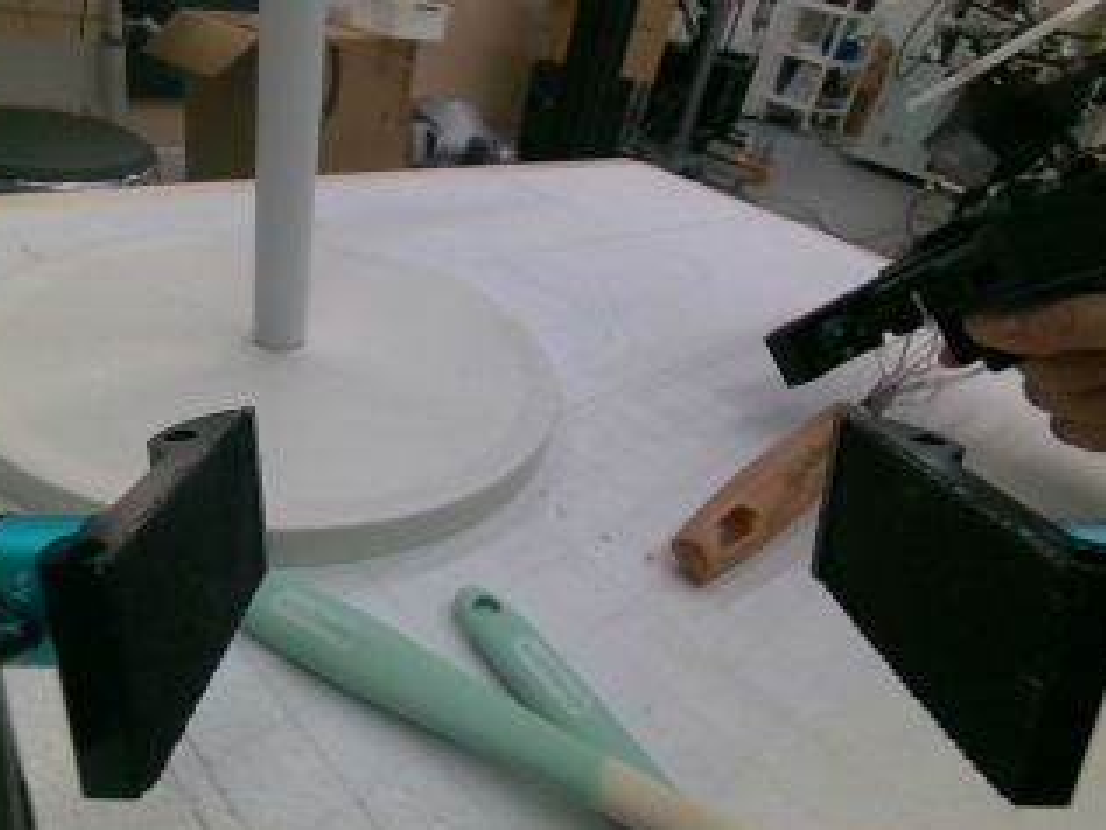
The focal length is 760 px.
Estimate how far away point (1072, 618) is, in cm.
6.3
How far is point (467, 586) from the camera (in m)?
0.21
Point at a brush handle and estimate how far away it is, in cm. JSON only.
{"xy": [302, 621], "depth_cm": 17.6}
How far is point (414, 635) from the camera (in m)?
0.19
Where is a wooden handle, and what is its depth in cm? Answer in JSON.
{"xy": [764, 499], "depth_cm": 23.7}
